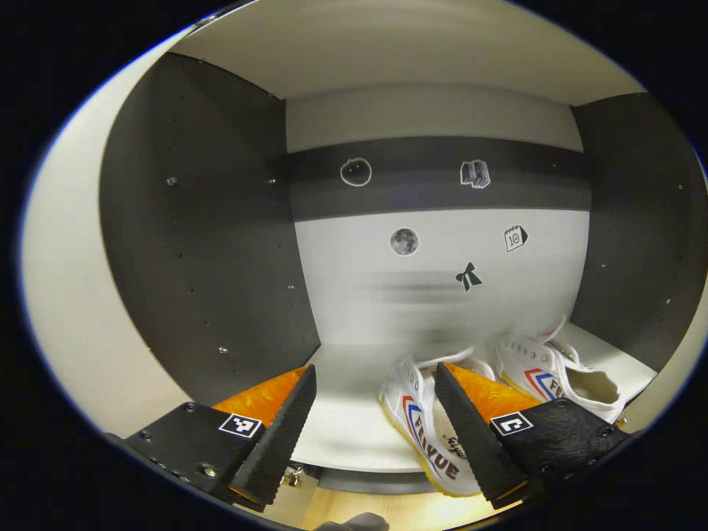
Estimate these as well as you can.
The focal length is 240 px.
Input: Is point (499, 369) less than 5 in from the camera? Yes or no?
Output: no
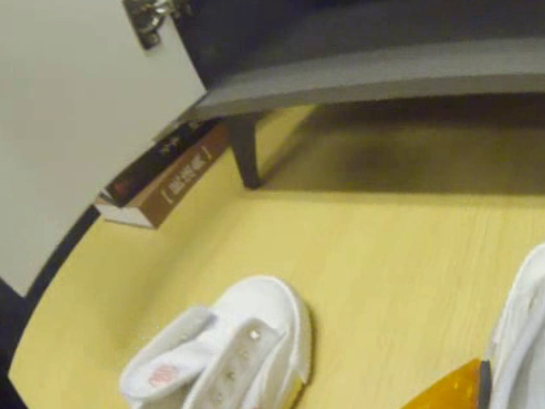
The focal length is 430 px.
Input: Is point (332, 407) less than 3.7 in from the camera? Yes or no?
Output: no
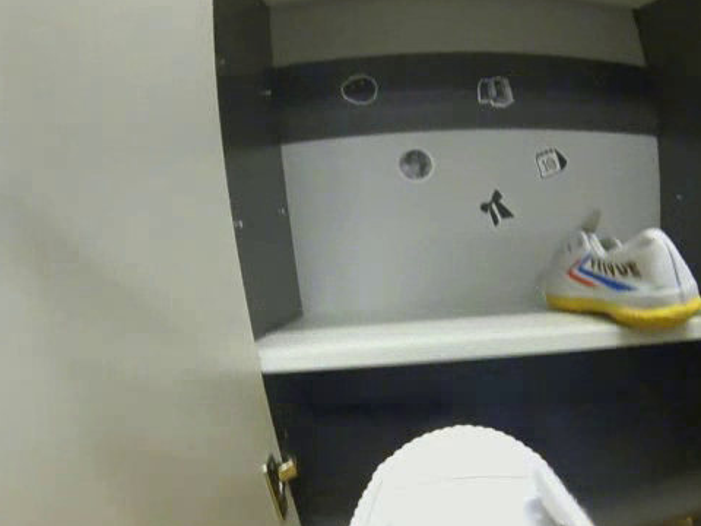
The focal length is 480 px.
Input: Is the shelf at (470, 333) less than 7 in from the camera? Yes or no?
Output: no
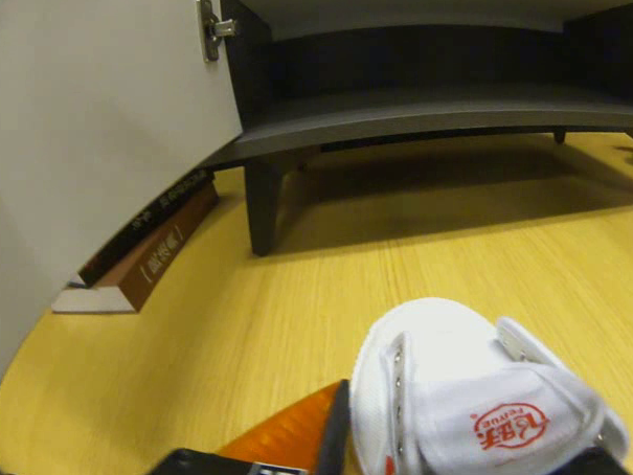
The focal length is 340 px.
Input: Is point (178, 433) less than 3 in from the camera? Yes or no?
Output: no
